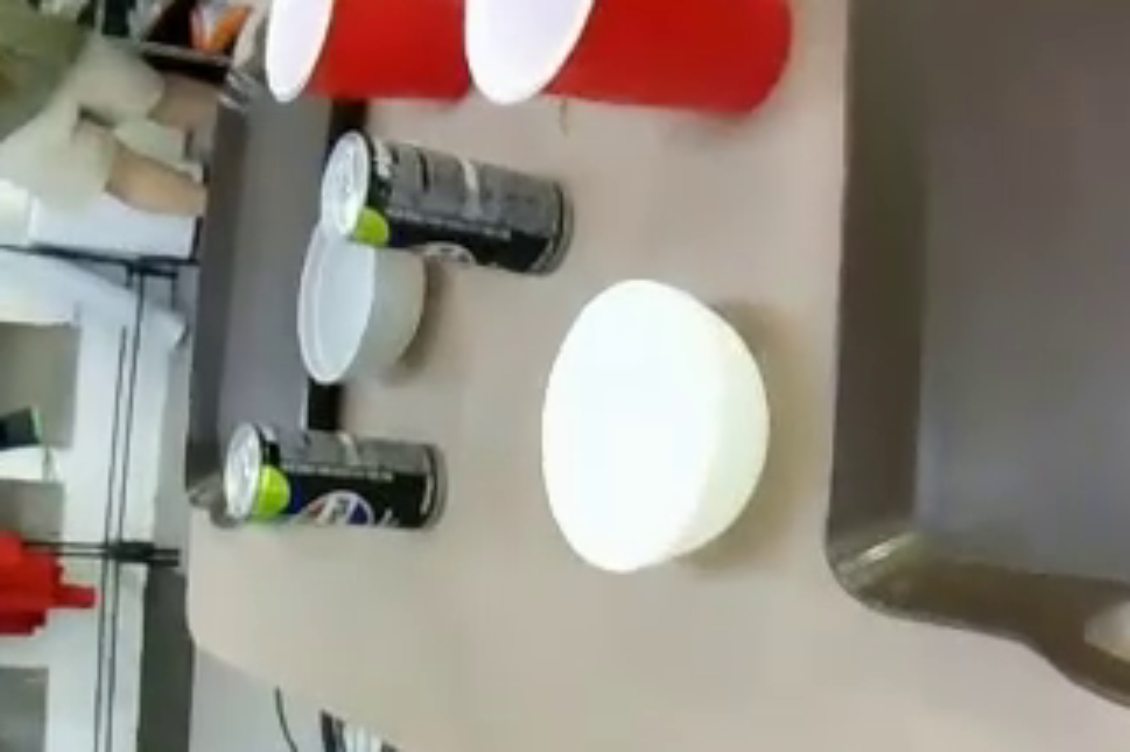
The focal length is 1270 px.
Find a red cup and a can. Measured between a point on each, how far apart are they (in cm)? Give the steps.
Red cup: pixel (596, 1), depth ≈ 41.4 cm
Can: pixel (418, 201), depth ≈ 57.0 cm
Gap in the image plane ≈ 7.5 cm
Depth gap = 57.0 − 41.4 = 15.6 cm
Total distance = √(gap in the image plane² + depth gap²) = √(7.5² + 15.6²) = 17.3 cm
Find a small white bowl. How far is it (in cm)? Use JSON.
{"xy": [355, 292], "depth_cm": 74.5}
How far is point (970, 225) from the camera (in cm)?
39.3
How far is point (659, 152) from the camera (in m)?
0.55
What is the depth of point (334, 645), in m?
0.84
